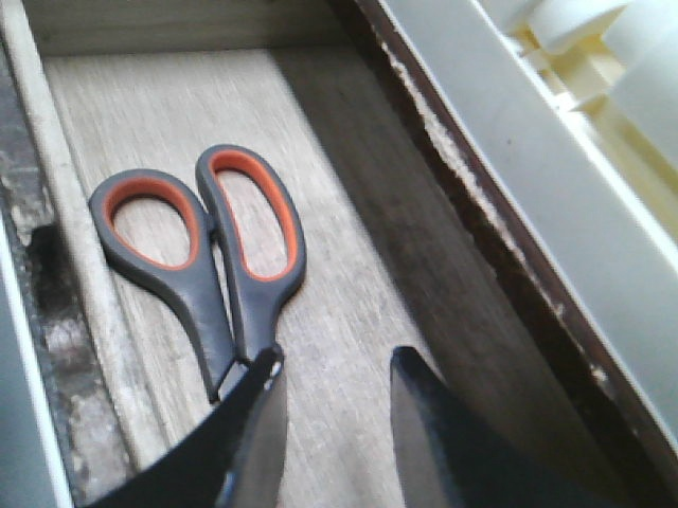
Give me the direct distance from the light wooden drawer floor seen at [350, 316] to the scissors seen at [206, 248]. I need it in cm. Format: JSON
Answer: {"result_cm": 6.3}
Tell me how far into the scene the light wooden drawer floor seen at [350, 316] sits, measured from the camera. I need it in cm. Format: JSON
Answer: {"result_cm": 21.0}
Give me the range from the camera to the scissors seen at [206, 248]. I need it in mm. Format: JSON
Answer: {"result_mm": 193}
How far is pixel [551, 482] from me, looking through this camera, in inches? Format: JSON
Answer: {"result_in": 2.6}
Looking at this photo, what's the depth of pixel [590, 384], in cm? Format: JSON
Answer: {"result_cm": 13.5}
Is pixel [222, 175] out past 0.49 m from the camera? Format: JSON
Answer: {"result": false}
